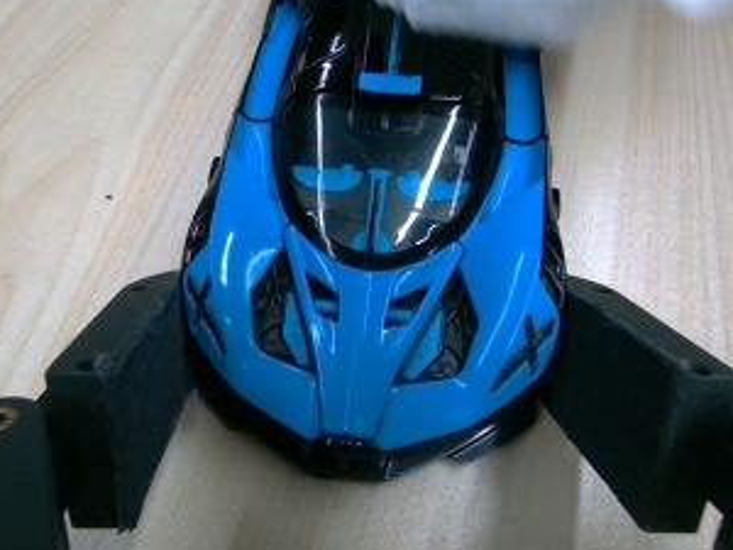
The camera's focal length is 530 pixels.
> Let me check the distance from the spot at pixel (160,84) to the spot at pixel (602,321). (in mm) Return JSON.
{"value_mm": 127}
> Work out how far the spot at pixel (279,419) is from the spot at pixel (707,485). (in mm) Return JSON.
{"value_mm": 55}
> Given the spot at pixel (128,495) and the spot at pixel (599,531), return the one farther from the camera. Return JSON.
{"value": "spot at pixel (599,531)"}
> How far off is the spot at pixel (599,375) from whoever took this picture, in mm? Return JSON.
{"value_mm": 79}
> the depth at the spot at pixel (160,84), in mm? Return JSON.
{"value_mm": 143}
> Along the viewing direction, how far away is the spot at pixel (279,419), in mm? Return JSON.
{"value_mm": 78}
